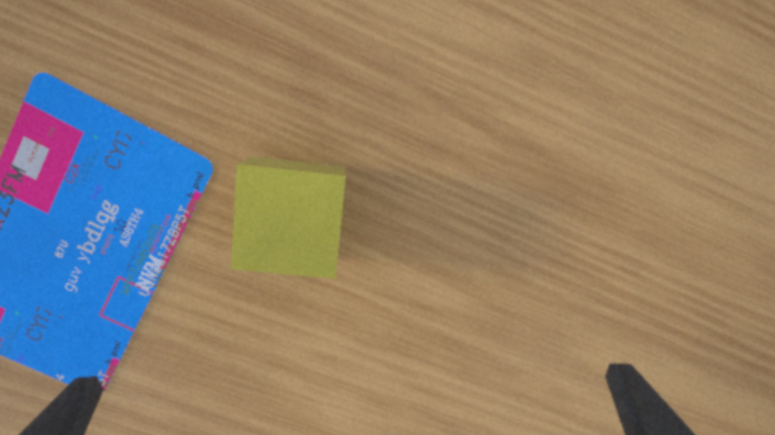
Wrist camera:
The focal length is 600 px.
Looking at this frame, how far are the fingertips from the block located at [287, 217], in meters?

approx. 0.056 m

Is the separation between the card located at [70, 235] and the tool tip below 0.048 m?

no

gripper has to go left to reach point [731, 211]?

no

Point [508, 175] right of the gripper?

yes

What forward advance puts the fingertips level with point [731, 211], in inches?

approx. 3.3 in

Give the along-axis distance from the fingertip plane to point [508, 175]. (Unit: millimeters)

approx. 85 mm

